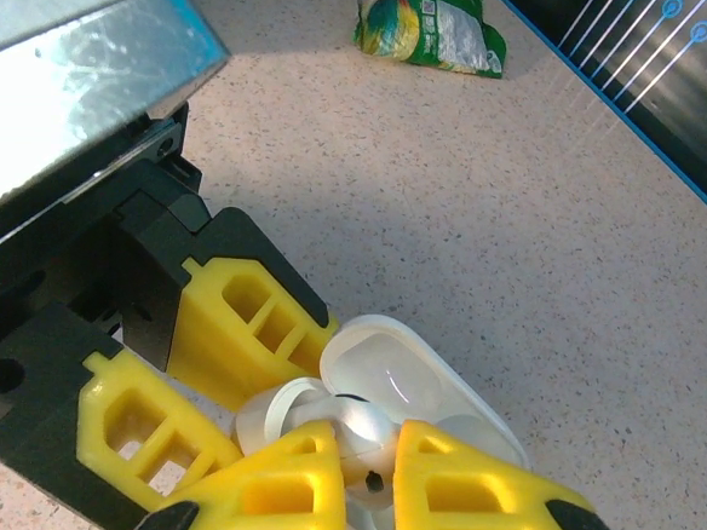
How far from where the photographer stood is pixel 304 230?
0.32 meters

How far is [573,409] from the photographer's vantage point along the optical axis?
0.30 metres

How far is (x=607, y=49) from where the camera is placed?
1.653ft

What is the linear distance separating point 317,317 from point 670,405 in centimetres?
31.0

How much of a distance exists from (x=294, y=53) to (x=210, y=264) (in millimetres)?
354

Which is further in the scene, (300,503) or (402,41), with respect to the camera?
(402,41)

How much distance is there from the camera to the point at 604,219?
0.40m

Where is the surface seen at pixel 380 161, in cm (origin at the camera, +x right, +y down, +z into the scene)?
(2.1, -8.0, 36.8)

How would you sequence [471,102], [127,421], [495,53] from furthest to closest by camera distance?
[495,53]
[471,102]
[127,421]

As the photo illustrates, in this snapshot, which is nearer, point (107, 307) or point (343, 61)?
point (107, 307)

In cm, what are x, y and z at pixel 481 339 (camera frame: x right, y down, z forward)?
(8.4, 4.9, 30.8)

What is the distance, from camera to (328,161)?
1.167ft

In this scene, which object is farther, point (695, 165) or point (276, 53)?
point (695, 165)

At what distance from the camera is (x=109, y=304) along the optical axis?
0.13 m

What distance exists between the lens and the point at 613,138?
46.1 cm

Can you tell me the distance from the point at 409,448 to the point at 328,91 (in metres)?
0.36

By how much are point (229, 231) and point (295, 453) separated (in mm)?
55

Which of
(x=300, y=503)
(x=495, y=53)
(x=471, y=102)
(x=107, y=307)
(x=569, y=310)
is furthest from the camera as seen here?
(x=495, y=53)

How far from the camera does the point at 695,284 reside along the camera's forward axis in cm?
38.3

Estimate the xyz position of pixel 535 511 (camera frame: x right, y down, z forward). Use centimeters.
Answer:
(2.3, 3.2, 5.9)

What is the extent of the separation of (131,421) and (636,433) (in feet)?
1.03

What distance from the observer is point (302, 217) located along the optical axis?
0.32m

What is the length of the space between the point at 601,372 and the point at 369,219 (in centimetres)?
19.0
